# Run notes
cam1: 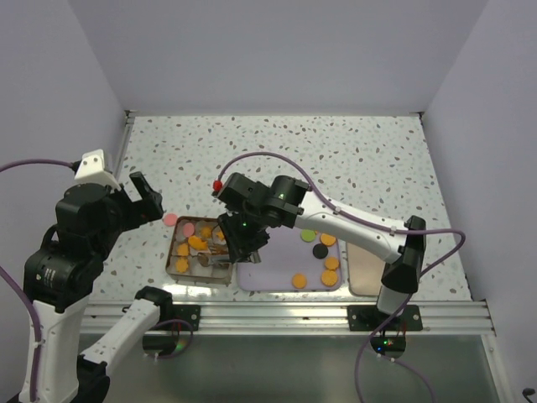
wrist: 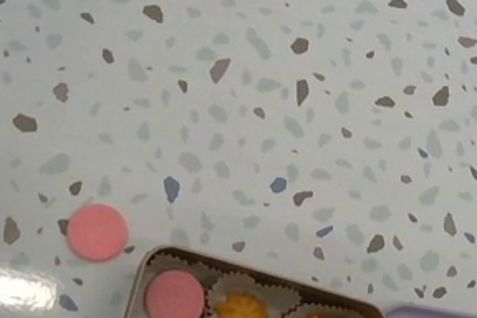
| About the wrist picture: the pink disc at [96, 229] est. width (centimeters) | 4.4 |
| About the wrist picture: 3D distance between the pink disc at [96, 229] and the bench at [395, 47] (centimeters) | 32.4 |
